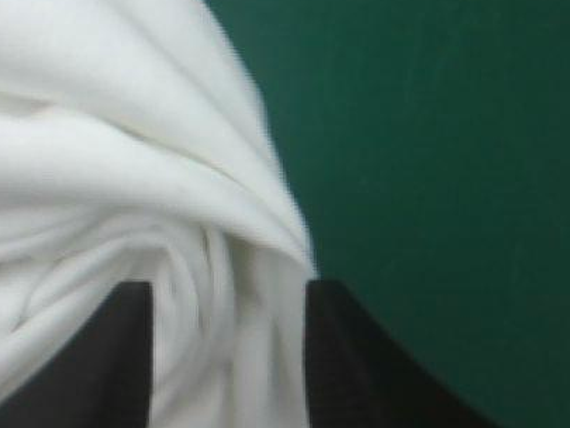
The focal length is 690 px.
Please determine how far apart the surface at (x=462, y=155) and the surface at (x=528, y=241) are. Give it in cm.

4cm

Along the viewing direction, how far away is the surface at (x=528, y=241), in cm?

21cm

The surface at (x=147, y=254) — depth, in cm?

14cm

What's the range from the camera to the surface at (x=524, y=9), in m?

0.19m

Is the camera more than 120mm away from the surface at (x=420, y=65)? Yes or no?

yes

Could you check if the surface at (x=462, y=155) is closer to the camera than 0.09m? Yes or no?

no

